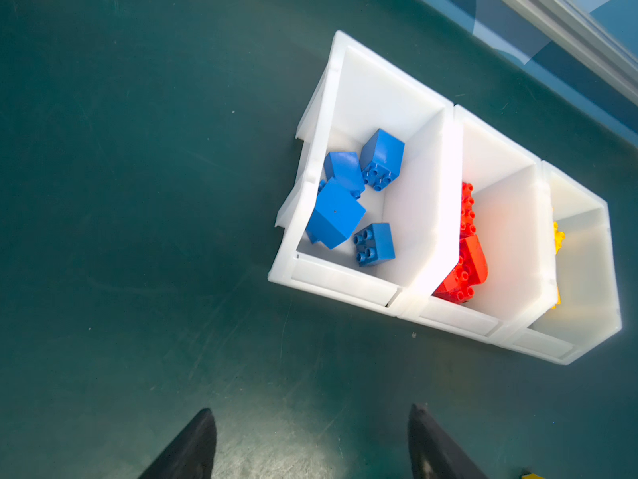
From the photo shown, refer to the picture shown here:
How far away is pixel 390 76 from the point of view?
9.20 inches

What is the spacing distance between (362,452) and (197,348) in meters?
0.16

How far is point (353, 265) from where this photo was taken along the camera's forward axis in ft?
0.85

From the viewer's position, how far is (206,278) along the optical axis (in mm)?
206

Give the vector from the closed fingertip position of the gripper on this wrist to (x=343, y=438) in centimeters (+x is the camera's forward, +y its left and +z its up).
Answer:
(12.8, -2.4, -10.2)

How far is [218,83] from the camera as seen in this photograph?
9.82 inches

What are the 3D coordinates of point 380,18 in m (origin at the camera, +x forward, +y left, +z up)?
(0.363, -0.078, 0.264)

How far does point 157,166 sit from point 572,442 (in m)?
0.54

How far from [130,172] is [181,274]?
83 millimetres

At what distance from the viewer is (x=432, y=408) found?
10.22 inches

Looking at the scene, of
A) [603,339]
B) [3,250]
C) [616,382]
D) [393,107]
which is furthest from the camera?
[616,382]

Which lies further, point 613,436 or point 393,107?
point 613,436

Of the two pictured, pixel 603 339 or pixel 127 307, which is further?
pixel 603 339

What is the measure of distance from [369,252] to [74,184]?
0.757 feet

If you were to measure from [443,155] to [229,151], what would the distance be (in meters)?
0.18

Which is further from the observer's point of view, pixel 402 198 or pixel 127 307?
pixel 402 198

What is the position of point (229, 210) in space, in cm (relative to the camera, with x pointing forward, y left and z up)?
(22.6, 7.6, 2.2)

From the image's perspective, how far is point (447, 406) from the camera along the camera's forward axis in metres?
0.27

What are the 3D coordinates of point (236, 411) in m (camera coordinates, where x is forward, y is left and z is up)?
(0.192, 0.062, -0.120)

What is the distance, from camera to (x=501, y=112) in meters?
0.43

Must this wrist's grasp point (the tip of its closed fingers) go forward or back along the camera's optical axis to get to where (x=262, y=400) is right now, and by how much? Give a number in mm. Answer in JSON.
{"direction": "forward", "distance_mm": 110}

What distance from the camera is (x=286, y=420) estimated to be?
0.20 meters

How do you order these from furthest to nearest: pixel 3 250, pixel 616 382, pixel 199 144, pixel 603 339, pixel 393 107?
1. pixel 616 382
2. pixel 603 339
3. pixel 393 107
4. pixel 199 144
5. pixel 3 250

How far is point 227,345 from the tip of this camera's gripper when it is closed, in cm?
13.0

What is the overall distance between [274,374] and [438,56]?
1.432 ft

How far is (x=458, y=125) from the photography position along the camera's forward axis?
245 mm

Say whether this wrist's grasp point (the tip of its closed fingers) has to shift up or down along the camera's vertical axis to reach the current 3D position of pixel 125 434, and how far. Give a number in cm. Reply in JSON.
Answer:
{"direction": "down", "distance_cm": 6.3}
